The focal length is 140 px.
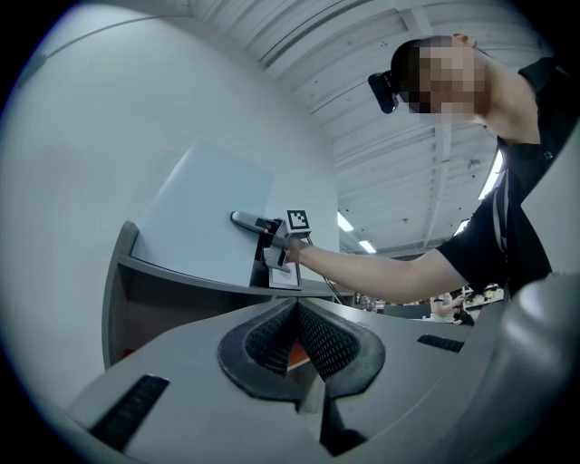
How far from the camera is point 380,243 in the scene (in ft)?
13.493

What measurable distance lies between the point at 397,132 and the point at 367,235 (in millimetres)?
2998

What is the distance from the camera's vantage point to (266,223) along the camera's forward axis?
0.313m

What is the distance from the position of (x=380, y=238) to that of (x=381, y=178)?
2.604m

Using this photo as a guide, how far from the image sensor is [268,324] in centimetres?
7.3

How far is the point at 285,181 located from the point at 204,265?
1.732 ft

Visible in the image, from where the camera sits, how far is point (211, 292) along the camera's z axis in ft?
1.018

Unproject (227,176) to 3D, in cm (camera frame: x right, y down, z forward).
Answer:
(-15.8, -13.6, 30.5)

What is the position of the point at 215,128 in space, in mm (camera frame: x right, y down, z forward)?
(-284, -381, 395)

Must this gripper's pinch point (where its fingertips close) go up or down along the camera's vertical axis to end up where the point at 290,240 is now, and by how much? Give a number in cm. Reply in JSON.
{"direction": "up", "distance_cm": 3.1}

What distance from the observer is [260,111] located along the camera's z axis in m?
0.599

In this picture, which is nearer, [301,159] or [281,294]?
[281,294]

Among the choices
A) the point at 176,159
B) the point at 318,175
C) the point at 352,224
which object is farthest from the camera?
the point at 352,224

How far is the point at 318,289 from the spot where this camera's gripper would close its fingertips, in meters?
0.605

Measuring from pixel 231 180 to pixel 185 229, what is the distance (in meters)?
0.158

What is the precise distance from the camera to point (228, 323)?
67 mm

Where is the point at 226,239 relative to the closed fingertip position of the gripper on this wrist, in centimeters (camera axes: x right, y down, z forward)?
(-15.0, -3.5, 16.8)

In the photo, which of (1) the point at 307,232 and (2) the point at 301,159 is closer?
(1) the point at 307,232

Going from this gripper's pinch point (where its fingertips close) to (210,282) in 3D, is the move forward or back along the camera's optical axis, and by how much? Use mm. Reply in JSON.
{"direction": "forward", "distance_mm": 101}

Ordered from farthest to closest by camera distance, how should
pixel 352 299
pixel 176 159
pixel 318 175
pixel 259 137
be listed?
pixel 318 175
pixel 352 299
pixel 259 137
pixel 176 159

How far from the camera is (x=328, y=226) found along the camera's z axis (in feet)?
2.915

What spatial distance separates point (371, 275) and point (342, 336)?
24.4cm

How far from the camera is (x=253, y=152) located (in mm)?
516

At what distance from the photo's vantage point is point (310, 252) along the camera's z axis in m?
0.333

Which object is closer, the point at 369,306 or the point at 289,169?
the point at 289,169

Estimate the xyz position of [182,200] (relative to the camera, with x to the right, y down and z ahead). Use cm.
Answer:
(-22.2, -6.2, 23.1)

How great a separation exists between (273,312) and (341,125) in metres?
1.785
